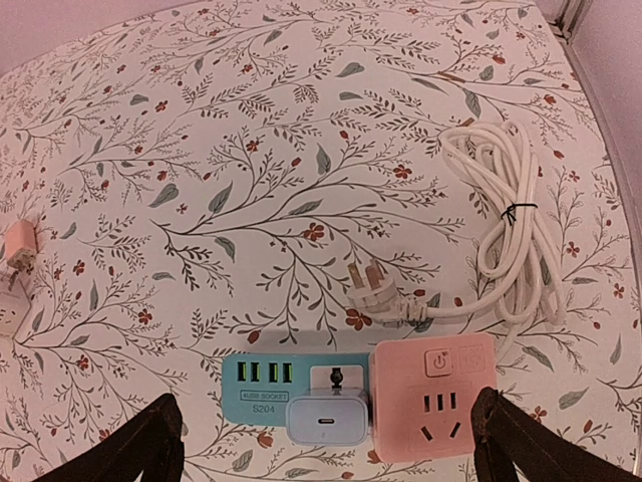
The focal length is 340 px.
If the wrist turned the camera away from the pink cube socket near 433,397, would it be turning right or left?
1) right
2) left
=> 2) left
Suppose the white charger near 328,419 stays put and the pink cube socket near 433,397 is blown toward it. Would the pink cube socket near 433,397 drift to the right in the photo?
1) no
2) yes
=> 1) no
If the image were rotated by 180 degrees, would the teal USB strip near 263,388 lie to the left or right of the white plug near 376,291?
1) left
2) right
=> 2) right
